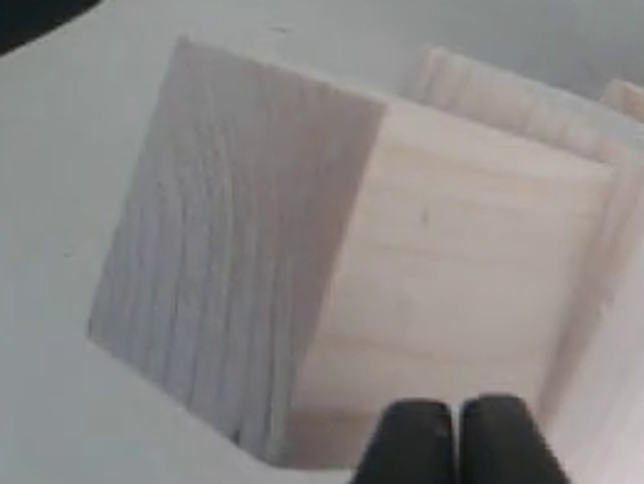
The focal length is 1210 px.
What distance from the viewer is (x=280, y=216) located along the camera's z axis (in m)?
0.126

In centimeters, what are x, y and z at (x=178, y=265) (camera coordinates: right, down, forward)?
(-1.6, 0.2, 13.7)

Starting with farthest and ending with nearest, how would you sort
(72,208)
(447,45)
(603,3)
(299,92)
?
(72,208) > (447,45) > (603,3) > (299,92)

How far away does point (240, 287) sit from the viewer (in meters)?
0.129

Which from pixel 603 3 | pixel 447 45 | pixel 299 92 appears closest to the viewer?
pixel 299 92

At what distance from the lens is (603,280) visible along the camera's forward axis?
14.4cm

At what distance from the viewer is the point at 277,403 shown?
12.3cm

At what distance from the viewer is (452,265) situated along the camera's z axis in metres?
0.130

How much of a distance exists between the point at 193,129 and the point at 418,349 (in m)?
0.035

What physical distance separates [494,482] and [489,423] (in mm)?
12

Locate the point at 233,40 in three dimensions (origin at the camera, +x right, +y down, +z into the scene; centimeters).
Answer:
(-3.8, -8.5, 51.7)

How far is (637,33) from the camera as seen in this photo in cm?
36.7

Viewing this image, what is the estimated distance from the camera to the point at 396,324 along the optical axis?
0.127 meters

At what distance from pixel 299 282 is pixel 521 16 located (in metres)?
0.299

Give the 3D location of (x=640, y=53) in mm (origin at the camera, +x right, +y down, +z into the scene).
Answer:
(98, -58, 365)

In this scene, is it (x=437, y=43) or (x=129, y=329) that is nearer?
(x=129, y=329)

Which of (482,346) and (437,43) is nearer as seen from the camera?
(482,346)

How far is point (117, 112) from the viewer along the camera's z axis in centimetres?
57.1

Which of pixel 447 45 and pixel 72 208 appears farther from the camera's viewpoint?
pixel 72 208

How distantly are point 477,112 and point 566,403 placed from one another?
4.1 cm

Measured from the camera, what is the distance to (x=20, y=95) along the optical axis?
0.637 metres

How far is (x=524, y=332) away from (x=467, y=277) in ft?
0.045

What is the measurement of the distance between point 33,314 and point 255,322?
48.6 cm
